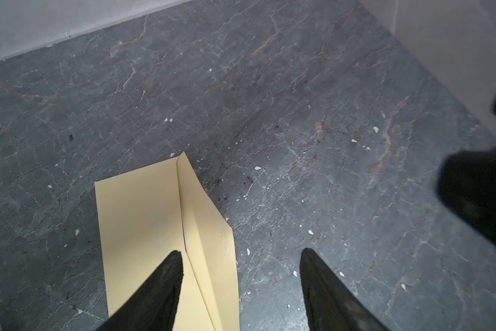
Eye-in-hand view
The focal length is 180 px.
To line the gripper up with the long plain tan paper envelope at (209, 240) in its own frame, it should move 3.7 centimeters left and 10.2 centimeters down.
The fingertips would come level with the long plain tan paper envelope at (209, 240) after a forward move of 10.0 centimeters.
